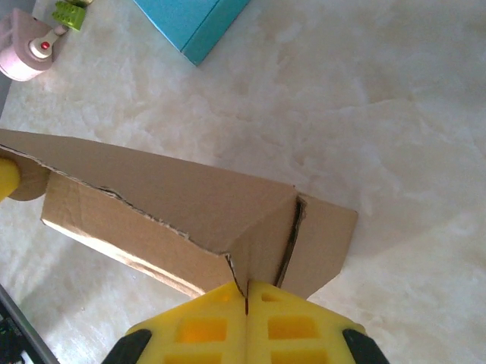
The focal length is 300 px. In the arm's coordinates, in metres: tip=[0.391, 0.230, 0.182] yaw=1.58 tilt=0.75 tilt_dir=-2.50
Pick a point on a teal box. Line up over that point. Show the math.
Teal box: pixel (193, 24)
Spot straight below the gripper: (289, 278)
Gap right in the picture ≈ -0.131 m
Gap up in the picture ≈ 0.225 m
Picture right, in the arm's axes = (cos(yaw), sin(yaw)) = (cos(1.58), sin(1.58)) = (-0.009, 1.000)
Picture up, in the arm's axes = (-sin(yaw), cos(yaw)) = (-1.000, -0.009)
Move = gap right × picture right + gap up × picture up = -0.131 × (-0.009, 1.000) + 0.225 × (-1.000, -0.009) = (-0.224, -0.133) m
New position = tip + move = (0.391, 0.230) + (-0.224, -0.133) = (0.167, 0.097) m
Distance to move = √((-0.224)² + (-0.133)²) = 0.261 m
Lined up before the move (within 0.02 m)? 0.261 ≥ 0.02, so no
